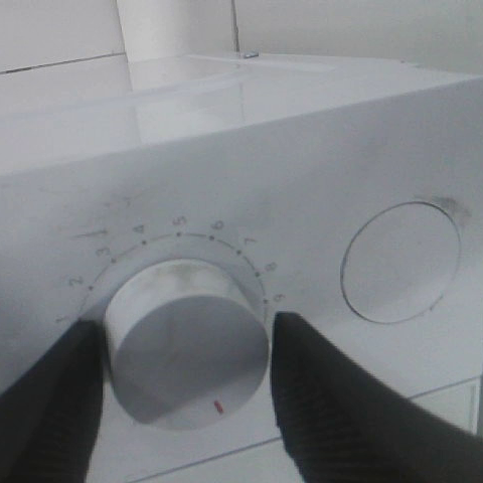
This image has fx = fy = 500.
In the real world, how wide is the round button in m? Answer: 0.035 m, roughly.
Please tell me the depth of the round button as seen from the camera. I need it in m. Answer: 0.134 m from the camera.
